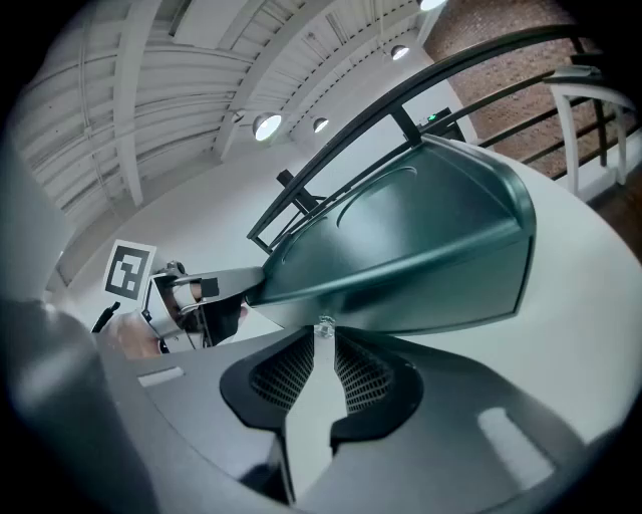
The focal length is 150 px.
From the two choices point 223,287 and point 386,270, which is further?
point 223,287

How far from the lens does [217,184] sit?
2.62 meters

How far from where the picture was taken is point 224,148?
8.205ft

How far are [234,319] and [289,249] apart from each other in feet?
0.43

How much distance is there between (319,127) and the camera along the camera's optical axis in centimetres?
358.6

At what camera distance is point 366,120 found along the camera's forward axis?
21.17 inches

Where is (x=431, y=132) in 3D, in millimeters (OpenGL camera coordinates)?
(469, 525, -455)

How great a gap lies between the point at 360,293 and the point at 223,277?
16.1 centimetres

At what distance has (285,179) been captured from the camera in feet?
7.30

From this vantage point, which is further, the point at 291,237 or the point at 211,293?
the point at 291,237

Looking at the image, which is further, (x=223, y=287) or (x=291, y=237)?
(x=291, y=237)

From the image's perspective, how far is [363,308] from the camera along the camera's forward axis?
0.09 meters

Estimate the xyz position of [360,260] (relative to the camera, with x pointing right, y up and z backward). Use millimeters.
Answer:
(22, -3, -83)

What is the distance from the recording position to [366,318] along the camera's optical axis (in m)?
0.10

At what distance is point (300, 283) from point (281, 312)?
0.05 m

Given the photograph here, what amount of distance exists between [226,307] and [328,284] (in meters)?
0.18

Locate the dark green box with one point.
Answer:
(401, 241)

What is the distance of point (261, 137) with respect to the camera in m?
2.02
